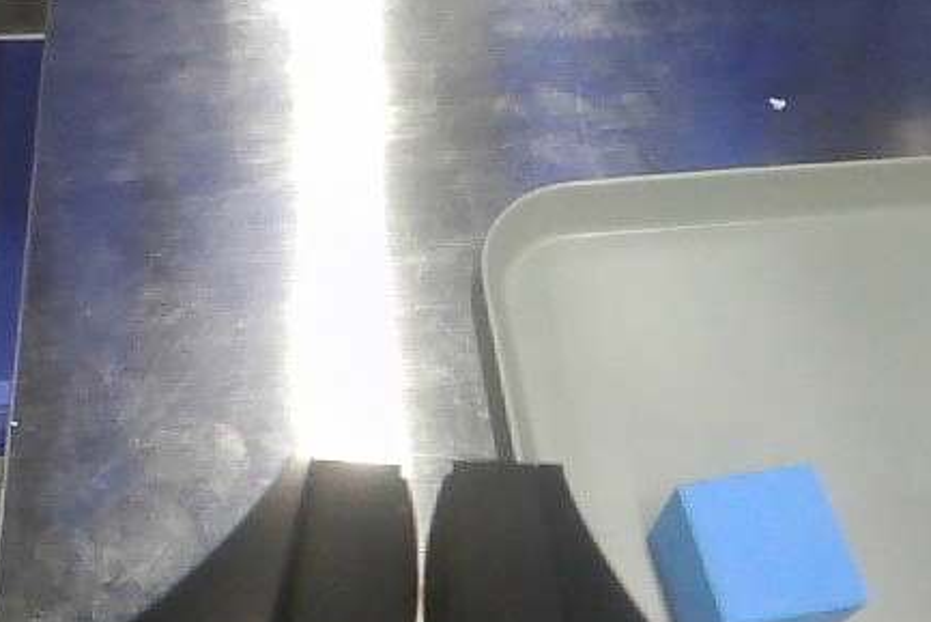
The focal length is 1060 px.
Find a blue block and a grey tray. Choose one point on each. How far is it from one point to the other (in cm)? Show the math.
Blue block: at (760, 573), depth ~ 24.6 cm
Grey tray: at (889, 323), depth ~ 32.6 cm
Offset across the image ~ 8.7 cm
Depth offset = 32.6 - 24.6 = 8.0 cm
Distance = sqrt(offset across the image**2 + depth offset**2) = sqrt(8.7**2 + 8.0**2) = 11.8 cm
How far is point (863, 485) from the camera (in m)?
0.298
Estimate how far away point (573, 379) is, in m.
0.312
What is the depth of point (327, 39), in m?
0.383
